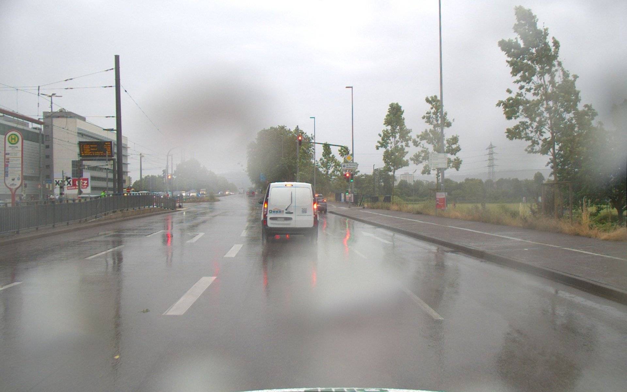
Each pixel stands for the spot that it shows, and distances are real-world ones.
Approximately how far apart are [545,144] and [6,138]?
747 inches

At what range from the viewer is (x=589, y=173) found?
60564 millimetres

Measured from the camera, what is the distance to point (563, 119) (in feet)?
63.1

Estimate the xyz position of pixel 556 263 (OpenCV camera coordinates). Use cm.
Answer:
(481, 136, 1066)

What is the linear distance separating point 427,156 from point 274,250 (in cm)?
1901

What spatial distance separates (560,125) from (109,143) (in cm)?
2152

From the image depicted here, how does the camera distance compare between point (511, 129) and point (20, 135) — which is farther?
point (511, 129)

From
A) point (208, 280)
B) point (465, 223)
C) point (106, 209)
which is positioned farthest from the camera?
point (106, 209)

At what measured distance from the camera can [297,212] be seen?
51.5ft

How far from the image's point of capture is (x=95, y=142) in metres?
27.5

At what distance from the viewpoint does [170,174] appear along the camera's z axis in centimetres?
4904

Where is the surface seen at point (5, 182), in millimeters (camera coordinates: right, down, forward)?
(-9843, -305, 16591)

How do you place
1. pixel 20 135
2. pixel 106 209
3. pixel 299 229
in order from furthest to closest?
1. pixel 106 209
2. pixel 20 135
3. pixel 299 229

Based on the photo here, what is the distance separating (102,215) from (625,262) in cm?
2253

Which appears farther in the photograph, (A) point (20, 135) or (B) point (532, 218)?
(B) point (532, 218)

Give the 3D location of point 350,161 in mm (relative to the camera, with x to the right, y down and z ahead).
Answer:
(3062, -2850, 50880)

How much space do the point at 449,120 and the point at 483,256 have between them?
73.0 ft

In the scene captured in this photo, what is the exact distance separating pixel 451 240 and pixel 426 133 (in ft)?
60.3

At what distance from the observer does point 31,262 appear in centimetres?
1708

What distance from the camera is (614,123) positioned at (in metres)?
57.9

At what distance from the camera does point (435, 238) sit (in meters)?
16.8

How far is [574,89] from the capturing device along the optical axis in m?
20.2

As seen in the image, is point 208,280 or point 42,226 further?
point 42,226
